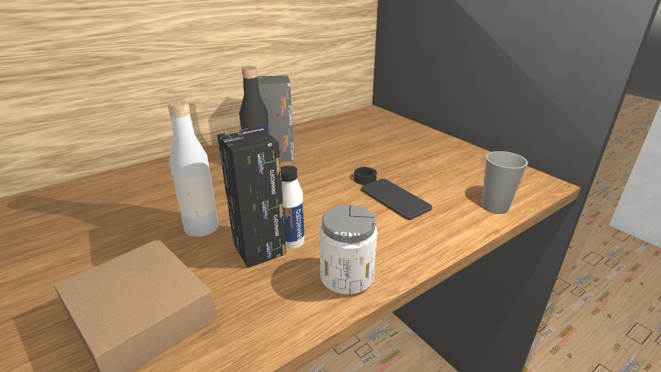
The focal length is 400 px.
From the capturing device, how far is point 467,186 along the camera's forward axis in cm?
86.0

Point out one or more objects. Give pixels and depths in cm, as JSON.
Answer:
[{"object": "jar", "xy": [347, 249], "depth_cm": 53.7}, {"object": "cup", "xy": [502, 180], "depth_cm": 72.5}, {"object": "box", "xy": [136, 306], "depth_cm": 49.5}]

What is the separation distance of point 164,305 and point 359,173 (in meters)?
0.507

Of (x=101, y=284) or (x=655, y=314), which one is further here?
(x=655, y=314)

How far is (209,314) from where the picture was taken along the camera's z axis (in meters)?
0.532

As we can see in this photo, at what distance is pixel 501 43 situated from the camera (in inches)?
36.01

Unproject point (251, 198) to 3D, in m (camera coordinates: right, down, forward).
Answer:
(-0.113, 0.018, 0.580)

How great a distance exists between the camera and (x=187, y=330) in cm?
51.4

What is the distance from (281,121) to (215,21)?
0.939 feet

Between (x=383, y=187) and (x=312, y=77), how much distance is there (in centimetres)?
48.1

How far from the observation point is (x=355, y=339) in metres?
1.496

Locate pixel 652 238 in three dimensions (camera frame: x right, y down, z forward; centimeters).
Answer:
(158.1, 25.9, 197.8)

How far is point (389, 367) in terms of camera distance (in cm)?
139.7

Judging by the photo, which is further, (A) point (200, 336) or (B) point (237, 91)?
(B) point (237, 91)

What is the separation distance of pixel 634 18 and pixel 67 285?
98.8 centimetres

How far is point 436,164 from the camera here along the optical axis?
3.118 feet

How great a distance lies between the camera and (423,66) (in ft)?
3.668

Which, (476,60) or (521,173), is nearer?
(521,173)
